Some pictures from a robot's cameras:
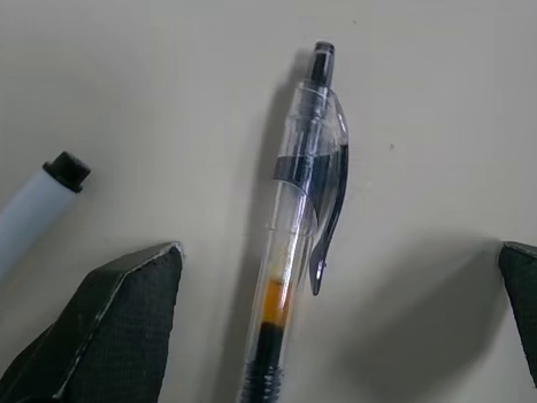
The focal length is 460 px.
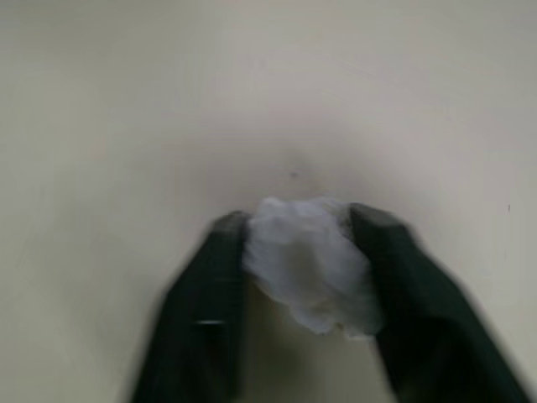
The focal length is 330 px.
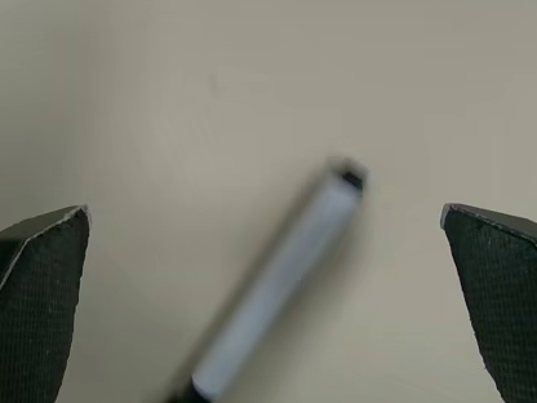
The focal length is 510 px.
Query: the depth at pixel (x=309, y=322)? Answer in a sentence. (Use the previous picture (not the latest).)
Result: From where the picture was taken, pixel (x=309, y=322) is about 8.2 cm away.
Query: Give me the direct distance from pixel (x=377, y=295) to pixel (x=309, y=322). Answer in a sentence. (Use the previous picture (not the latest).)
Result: distance from pixel (x=377, y=295) to pixel (x=309, y=322) is roughly 2.1 cm
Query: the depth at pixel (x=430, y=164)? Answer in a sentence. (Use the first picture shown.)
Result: The distance between the lens and pixel (x=430, y=164) is 10.1 cm.
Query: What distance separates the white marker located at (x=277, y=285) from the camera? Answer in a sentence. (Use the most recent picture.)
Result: The range from the camera to the white marker located at (x=277, y=285) is 12.9 cm.
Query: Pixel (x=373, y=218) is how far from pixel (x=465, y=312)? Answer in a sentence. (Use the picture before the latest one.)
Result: The 3D distance between pixel (x=465, y=312) and pixel (x=373, y=218) comes to 2.6 cm.
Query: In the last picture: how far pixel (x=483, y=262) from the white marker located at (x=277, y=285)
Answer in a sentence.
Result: Pixel (x=483, y=262) and the white marker located at (x=277, y=285) sit about 5.3 cm from each other.
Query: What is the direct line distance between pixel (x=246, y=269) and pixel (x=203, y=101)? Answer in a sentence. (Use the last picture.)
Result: In the real scene, pixel (x=246, y=269) and pixel (x=203, y=101) are separated by 4.4 cm, point to point.
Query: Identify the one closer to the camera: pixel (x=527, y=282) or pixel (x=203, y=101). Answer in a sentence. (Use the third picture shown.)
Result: Out of pixel (x=527, y=282) and pixel (x=203, y=101), closest to the camera is pixel (x=527, y=282).
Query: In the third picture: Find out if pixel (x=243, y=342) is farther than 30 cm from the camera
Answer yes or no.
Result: No
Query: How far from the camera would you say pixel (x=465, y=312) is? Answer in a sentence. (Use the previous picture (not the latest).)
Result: Pixel (x=465, y=312) sits 6.2 cm from the camera.
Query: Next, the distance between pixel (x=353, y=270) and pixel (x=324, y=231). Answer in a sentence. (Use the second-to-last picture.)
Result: The straight-line distance between pixel (x=353, y=270) and pixel (x=324, y=231) is 1.2 cm.
